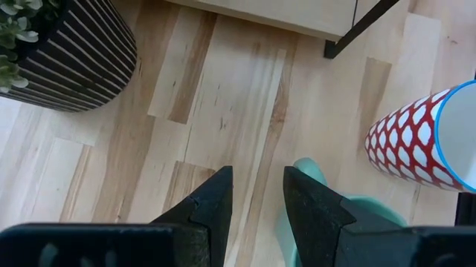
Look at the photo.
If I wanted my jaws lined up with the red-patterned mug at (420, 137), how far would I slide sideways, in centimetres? My estimate is 12.5 cm to the right.
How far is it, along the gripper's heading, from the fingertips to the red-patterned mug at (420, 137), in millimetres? It's 71 mm.
